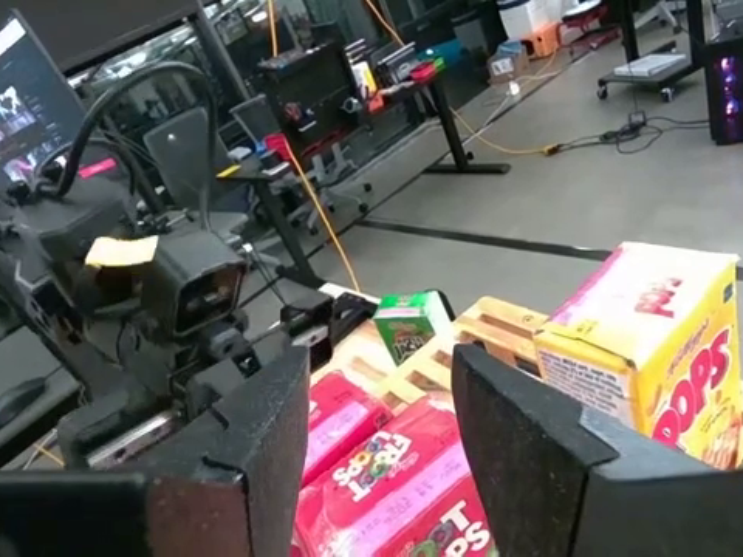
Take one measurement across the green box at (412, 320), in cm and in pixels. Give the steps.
True span ≈ 8.1 cm
Edges: (381, 336), (443, 305)
Span in the image = √((443 − 381)² + (336 − 305)²) = 69 px
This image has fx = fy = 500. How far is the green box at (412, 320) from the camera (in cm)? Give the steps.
Distance = focal length × true span ÷ span in the image = 500 × 8.1 ÷ 69 = 58.7 cm
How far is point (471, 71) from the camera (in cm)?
477.1
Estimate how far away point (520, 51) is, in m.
4.712
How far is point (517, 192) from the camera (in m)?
2.911
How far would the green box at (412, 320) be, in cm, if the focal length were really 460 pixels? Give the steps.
Distance = focal length × true span ÷ span in the image = 460 × 8.1 ÷ 69 = 54.0 cm
